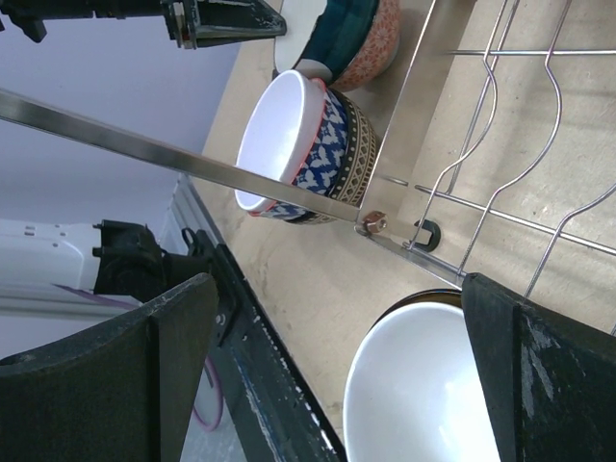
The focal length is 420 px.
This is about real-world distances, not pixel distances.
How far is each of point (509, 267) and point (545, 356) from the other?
0.554 feet

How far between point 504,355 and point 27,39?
74.0cm

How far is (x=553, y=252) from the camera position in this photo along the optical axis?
219mm

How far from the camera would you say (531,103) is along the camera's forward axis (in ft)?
0.811

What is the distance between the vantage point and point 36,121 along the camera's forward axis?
15.9 cm

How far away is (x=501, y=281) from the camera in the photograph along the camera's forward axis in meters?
0.242

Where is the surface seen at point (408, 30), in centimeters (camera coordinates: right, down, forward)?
(8.7, -17.3, 35.5)

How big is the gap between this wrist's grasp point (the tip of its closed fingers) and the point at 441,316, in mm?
78

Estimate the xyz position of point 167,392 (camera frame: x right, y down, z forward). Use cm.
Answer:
(-3.6, 4.2, 11.1)

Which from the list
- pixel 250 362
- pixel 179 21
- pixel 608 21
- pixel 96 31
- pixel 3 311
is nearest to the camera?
pixel 608 21

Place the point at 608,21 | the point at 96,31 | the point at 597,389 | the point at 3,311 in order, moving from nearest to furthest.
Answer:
the point at 597,389, the point at 608,21, the point at 96,31, the point at 3,311

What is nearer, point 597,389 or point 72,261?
point 597,389

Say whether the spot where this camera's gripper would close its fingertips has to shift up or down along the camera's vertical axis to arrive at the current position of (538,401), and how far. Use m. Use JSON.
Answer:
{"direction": "down", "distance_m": 0.020}

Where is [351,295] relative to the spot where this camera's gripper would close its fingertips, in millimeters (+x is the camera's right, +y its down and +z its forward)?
(26, 38, 204)

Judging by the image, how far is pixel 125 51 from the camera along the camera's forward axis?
67.0 centimetres

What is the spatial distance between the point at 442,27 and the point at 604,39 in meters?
0.090

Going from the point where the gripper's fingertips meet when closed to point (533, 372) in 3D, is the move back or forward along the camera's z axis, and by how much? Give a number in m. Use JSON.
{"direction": "back", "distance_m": 0.059}

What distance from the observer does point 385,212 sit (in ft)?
0.830

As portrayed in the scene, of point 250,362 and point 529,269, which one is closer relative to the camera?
point 529,269

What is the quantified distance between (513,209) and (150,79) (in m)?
0.636

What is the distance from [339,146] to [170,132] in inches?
21.27

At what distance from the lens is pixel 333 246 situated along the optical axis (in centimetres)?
38.7

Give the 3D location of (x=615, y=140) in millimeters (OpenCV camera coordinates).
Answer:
(160, -47, 204)

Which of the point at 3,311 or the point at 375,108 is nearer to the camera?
the point at 375,108

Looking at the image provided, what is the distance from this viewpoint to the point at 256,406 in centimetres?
43.4

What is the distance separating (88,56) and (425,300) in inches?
25.99

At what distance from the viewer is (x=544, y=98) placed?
0.241m
